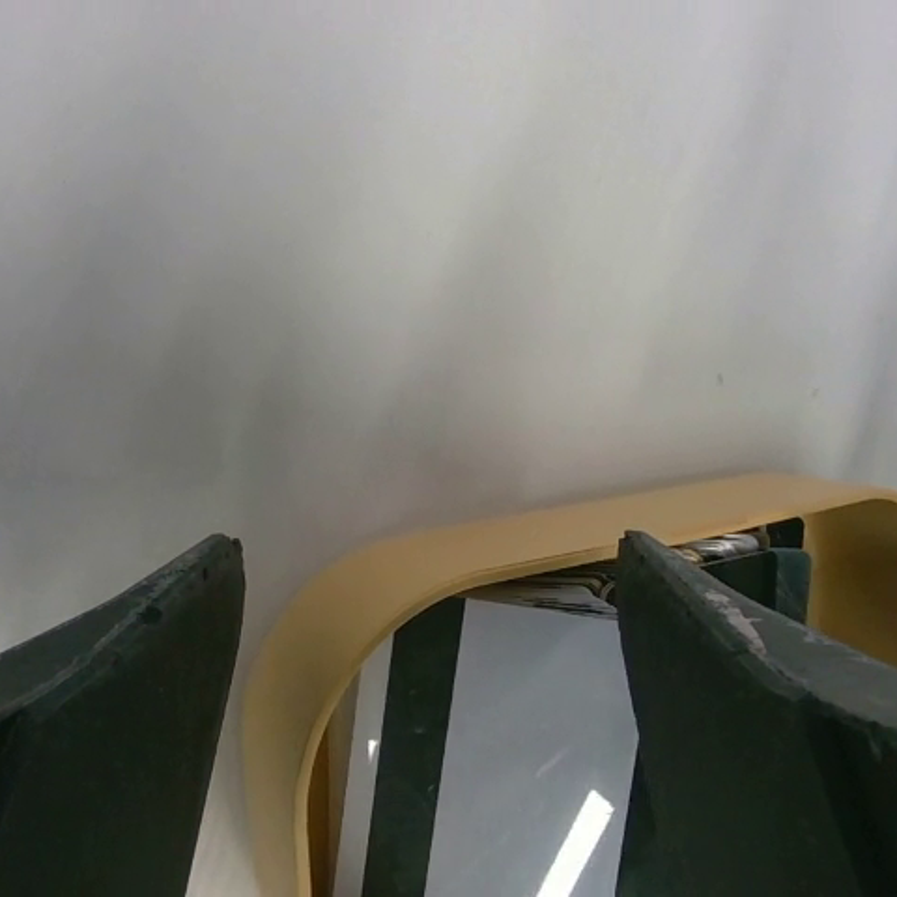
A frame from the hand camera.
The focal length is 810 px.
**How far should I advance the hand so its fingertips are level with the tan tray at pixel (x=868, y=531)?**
0.051 m

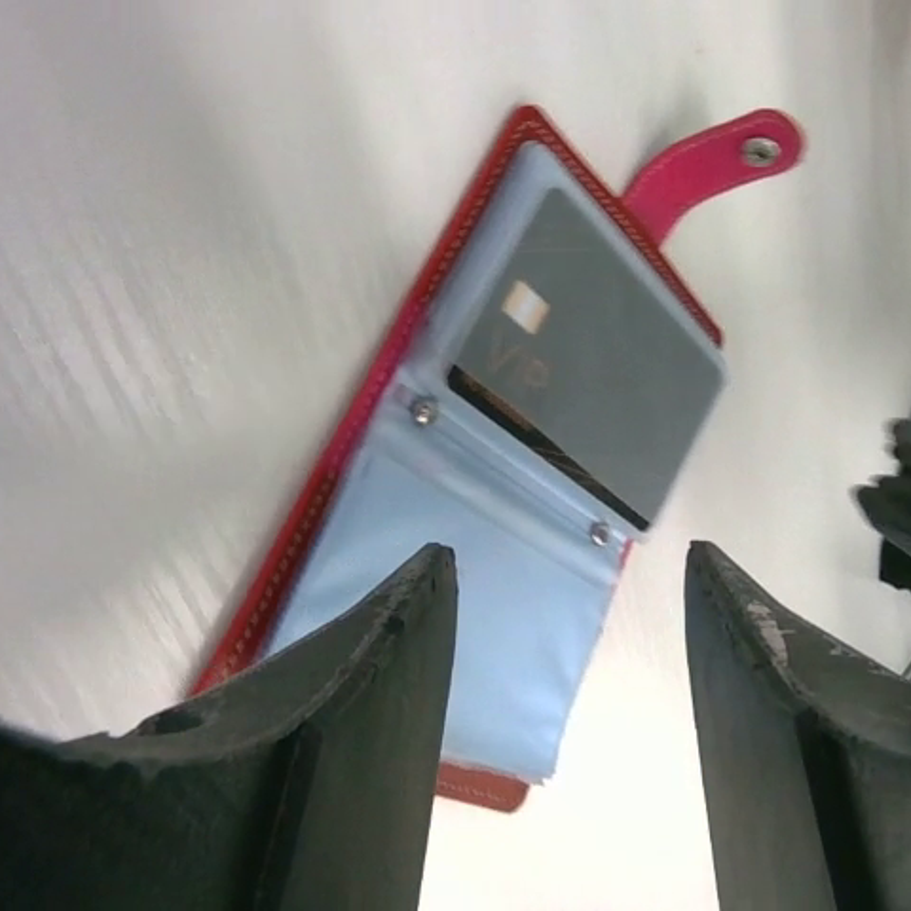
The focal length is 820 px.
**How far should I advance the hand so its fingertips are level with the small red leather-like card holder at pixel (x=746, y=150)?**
0.119 m

